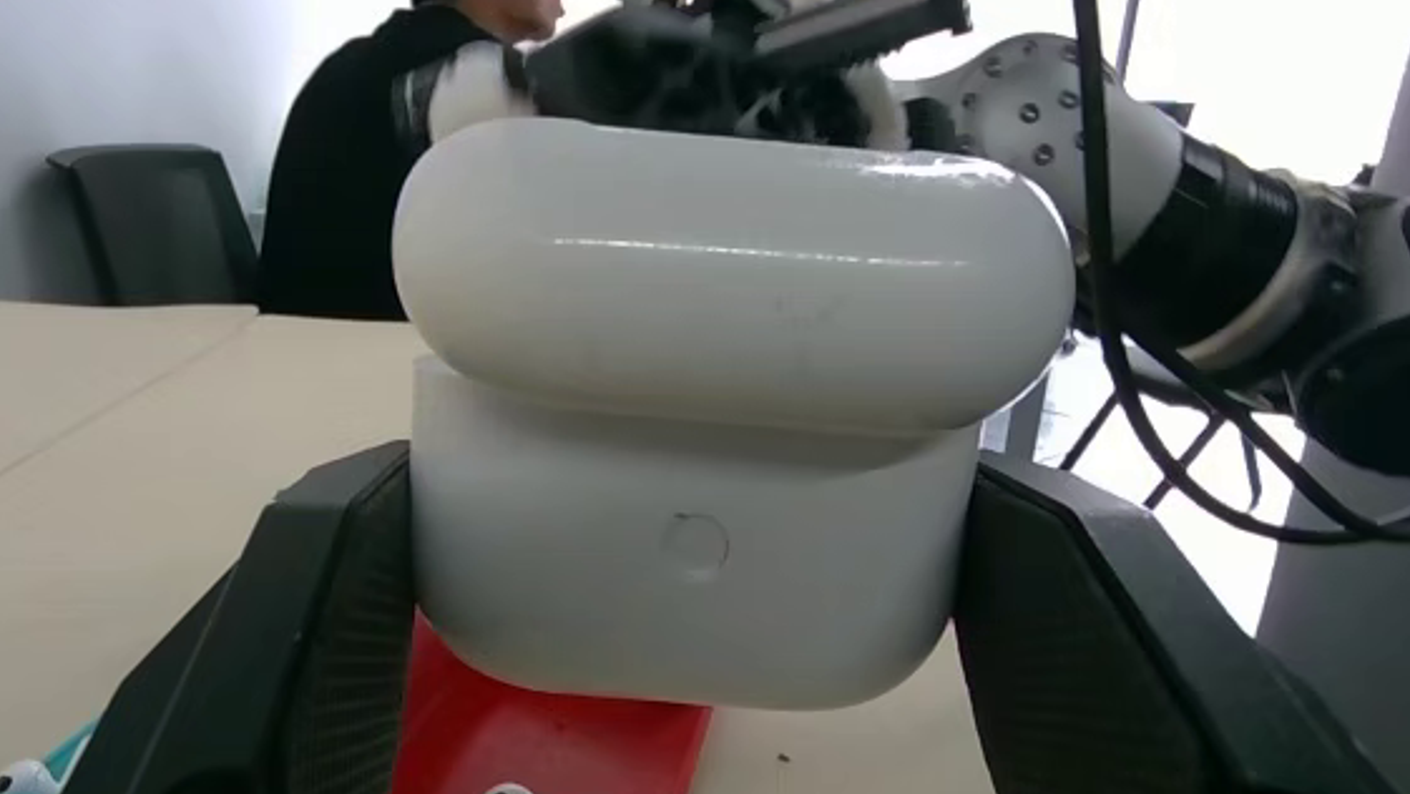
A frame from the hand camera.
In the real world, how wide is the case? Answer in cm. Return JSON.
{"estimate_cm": 5.0}

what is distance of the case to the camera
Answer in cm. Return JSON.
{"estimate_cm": 8.0}

